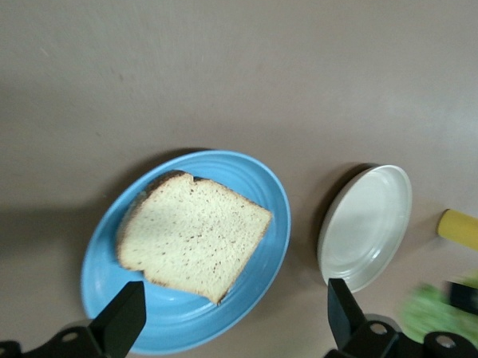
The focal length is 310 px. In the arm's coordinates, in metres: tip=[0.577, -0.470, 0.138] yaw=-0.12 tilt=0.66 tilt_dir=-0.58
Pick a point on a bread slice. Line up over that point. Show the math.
Bread slice: pixel (190, 232)
Spot straight below the gripper: (162, 205)
Offset right in the picture ~ 0.020 m
Offset up in the picture ~ -0.032 m
Picture right, in the arm's axes = (cos(yaw), sin(yaw)) = (cos(-0.12), sin(-0.12)) = (0.993, -0.120)
Picture up, in the arm's axes = (-sin(yaw), cos(yaw)) = (0.120, 0.993)
Move = offset right * picture right + offset up * picture up = 0.020 * (0.993, -0.120) + (-0.032) * (0.120, 0.993) = (0.016, -0.034) m
Target = tip + move = (0.577, -0.470) + (0.016, -0.034) = (0.593, -0.504) m
Length of the move = sqrt(0.016**2 + (-0.034)**2) = 0.038 m
Lined up before the move (within 0.02 m)? 0.038 >= 0.02, so no
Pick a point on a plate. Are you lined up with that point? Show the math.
Plate: pixel (183, 320)
Spot straight below the gripper: (162, 205)
Offset right in the picture ~ 0.006 m
Offset up in the picture ~ -0.131 m
Picture right, in the arm's axes = (cos(yaw), sin(yaw)) = (cos(-0.12), sin(-0.12)) = (0.993, -0.120)
Picture up, in the arm's axes = (-sin(yaw), cos(yaw)) = (0.120, 0.993)
Move = offset right * picture right + offset up * picture up = 0.006 * (0.993, -0.120) + (-0.131) * (0.120, 0.993) = (-0.010, -0.131) m
Target = tip + move = (0.577, -0.470) + (-0.010, -0.131) = (0.567, -0.601) m
Length of the move = sqrt((-0.010)**2 + (-0.131)**2) = 0.131 m
Lined up (within 0.02 m)? 0.131 >= 0.02, so no
